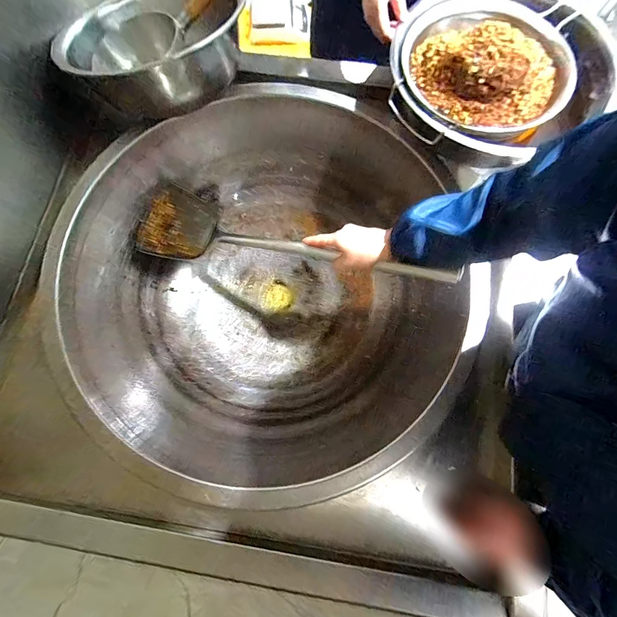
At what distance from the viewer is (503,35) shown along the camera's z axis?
464mm

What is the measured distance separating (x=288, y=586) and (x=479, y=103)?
2.666 feet

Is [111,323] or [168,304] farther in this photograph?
[168,304]

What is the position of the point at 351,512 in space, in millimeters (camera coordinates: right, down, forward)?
(77, 364, 544)

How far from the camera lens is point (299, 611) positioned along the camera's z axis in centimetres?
41.8

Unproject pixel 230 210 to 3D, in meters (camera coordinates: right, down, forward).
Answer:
(-0.196, -0.247, 0.770)

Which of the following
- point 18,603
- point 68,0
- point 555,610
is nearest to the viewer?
point 18,603

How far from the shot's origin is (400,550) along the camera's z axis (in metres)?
0.506

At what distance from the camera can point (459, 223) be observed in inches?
15.05

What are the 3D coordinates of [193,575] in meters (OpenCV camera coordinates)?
(-0.168, 0.389, 0.444)

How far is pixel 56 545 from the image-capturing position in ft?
1.504

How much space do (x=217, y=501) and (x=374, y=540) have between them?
0.277m

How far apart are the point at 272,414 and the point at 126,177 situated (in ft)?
1.902

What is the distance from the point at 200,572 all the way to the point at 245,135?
2.708ft

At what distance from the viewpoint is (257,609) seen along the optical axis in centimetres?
40.6

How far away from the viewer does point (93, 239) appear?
0.611 meters

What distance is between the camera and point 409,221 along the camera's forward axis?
16.24 inches

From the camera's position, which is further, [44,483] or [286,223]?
[286,223]

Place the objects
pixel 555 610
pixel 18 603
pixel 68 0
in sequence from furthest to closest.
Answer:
pixel 68 0
pixel 555 610
pixel 18 603

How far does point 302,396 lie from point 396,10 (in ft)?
2.460

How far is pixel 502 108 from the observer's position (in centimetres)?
49.3

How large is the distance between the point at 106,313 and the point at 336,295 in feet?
1.634

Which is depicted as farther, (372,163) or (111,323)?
(372,163)
